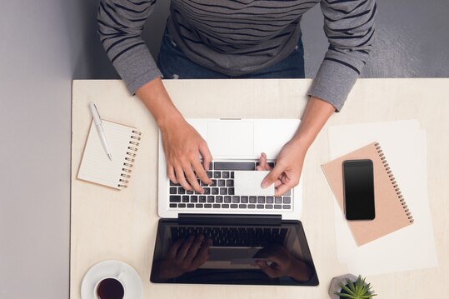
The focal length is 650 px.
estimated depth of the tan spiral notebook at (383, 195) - 5 ft
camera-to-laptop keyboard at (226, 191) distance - 5 ft
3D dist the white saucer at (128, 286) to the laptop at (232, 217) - 1 ft
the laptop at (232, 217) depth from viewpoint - 5 ft
